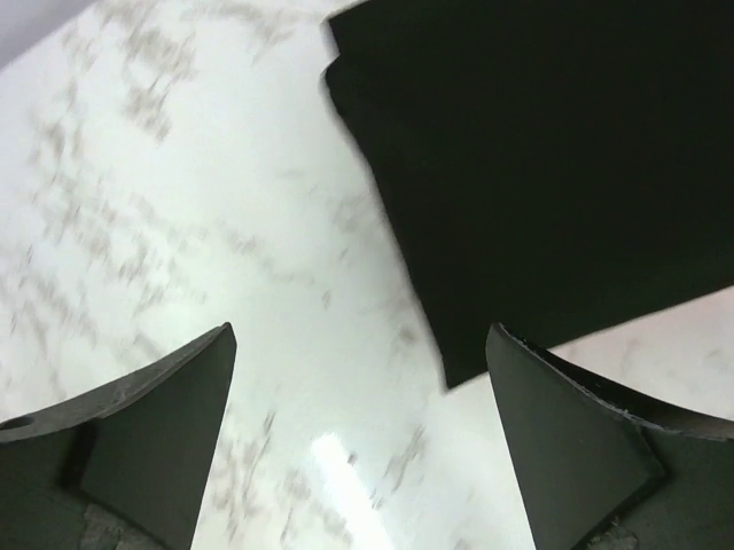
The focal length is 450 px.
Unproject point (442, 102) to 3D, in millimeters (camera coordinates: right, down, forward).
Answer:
(45, -100, 258)

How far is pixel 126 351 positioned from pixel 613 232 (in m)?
0.311

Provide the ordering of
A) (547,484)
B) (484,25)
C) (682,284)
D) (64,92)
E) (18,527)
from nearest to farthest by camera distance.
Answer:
(18,527) < (547,484) < (682,284) < (484,25) < (64,92)

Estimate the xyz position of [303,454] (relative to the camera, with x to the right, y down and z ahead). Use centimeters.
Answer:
(-3.7, 10.9, 27.2)

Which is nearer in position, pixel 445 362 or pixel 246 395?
pixel 445 362

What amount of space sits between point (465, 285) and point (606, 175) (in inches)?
3.67

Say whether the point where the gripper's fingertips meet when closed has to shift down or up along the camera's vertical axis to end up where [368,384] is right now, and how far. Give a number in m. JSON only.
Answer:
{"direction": "down", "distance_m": 0.044}

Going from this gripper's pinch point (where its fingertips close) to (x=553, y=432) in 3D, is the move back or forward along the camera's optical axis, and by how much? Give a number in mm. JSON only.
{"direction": "back", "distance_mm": 51}

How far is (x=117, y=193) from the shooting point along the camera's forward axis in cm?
32.3

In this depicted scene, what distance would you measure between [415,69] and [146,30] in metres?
0.218

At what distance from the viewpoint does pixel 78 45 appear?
13.70 inches

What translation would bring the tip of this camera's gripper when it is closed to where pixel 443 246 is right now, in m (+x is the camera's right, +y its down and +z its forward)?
(0.046, -0.037, 0.105)

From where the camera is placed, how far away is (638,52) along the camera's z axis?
238 millimetres

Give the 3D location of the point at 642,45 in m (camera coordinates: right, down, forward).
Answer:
(0.149, -0.124, 0.238)

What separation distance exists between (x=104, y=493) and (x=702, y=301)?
10.93 inches

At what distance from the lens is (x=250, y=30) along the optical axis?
0.316 metres

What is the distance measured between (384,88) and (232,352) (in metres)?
0.190

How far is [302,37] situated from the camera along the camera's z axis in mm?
307

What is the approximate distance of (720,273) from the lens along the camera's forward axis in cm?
22.5

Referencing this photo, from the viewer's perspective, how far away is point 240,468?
27.9 cm

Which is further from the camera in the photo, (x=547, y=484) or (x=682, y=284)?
(x=682, y=284)

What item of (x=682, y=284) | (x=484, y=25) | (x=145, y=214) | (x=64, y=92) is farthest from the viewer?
(x=64, y=92)

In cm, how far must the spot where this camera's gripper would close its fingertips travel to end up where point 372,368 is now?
12.6

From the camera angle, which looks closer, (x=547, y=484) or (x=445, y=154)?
(x=547, y=484)

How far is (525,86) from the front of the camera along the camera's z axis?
0.248 meters

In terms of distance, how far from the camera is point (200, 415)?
0.390 feet

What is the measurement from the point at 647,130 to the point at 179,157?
0.292m
